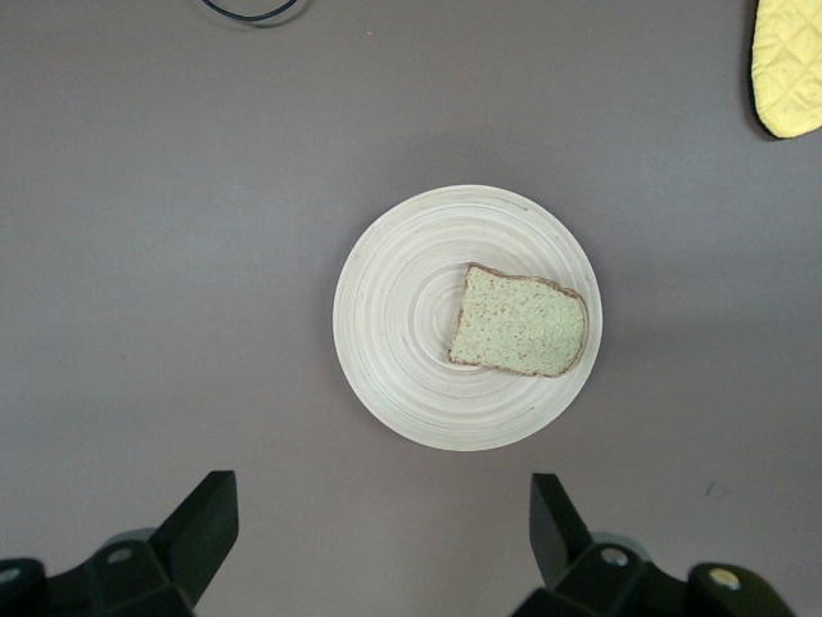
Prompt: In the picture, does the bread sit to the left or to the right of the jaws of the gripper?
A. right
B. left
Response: A.

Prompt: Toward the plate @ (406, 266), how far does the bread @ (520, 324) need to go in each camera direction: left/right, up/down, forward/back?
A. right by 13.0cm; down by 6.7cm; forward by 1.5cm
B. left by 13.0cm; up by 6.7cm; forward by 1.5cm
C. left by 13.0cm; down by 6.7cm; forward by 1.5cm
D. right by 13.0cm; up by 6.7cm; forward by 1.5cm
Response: B.

